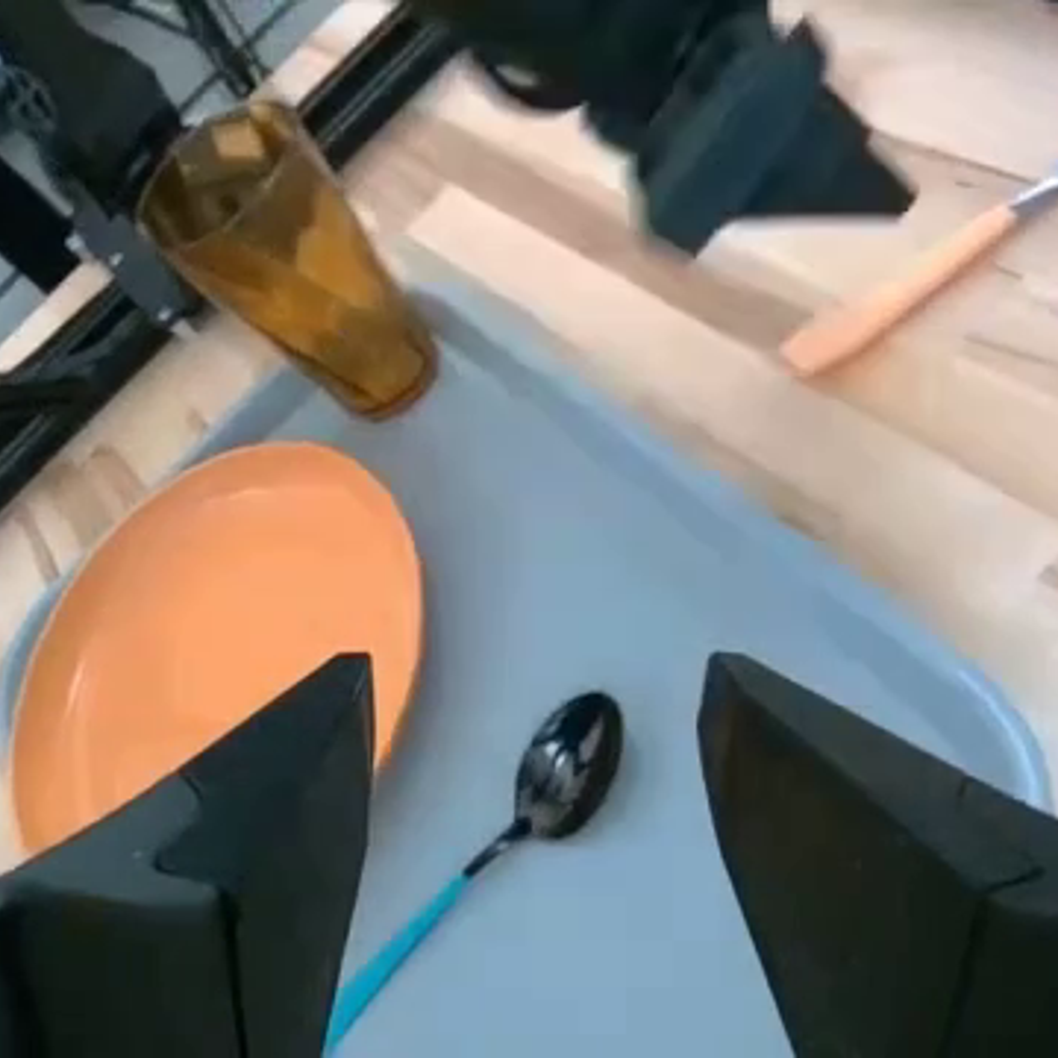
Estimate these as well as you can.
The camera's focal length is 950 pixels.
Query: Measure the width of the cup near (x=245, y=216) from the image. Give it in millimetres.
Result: Probably around 76 mm.
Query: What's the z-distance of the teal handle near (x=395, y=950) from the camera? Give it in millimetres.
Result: Estimated at 383 mm.
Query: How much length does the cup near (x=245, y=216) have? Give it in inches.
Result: Somewhere around 6.8 in.
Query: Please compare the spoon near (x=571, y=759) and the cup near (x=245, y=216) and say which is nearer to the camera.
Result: The spoon is closer to the camera.
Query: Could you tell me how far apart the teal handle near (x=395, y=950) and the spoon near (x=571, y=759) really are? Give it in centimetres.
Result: It's about 11.2 cm.
